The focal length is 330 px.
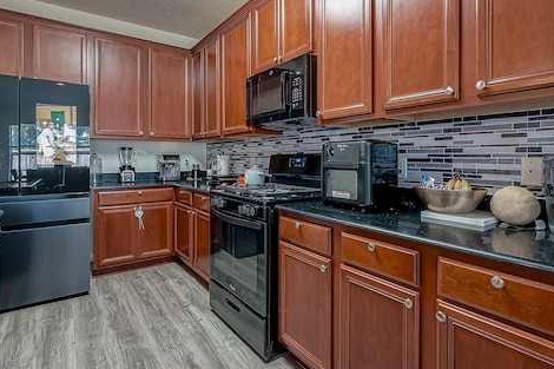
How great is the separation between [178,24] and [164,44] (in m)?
0.27

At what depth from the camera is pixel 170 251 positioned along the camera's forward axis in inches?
134

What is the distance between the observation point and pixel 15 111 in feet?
7.86

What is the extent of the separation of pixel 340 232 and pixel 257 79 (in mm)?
1405

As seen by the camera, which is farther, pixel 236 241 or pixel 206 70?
pixel 206 70

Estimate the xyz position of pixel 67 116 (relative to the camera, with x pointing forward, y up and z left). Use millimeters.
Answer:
(2593, 556, 1678)

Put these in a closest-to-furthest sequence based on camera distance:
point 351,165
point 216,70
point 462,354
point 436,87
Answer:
1. point 462,354
2. point 436,87
3. point 351,165
4. point 216,70

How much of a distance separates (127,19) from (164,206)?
200 centimetres

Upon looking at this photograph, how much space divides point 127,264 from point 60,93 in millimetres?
1682

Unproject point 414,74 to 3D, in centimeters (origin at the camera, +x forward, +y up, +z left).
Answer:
(143, 49, -61)

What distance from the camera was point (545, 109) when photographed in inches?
52.5

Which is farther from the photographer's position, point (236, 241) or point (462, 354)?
point (236, 241)

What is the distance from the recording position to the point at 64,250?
2638mm

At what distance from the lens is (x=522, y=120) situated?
140 centimetres

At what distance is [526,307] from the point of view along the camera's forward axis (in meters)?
0.90

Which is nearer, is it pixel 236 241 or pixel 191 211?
pixel 236 241

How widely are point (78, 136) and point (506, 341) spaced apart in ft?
9.58

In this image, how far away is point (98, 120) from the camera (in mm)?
3152

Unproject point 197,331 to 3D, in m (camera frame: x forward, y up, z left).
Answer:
(2.21, -0.94, 0.52)

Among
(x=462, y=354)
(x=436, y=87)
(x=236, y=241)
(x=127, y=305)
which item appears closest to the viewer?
(x=462, y=354)

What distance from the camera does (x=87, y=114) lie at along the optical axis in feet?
8.79

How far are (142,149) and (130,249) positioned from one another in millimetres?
1183

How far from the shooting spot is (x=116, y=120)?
3250 millimetres
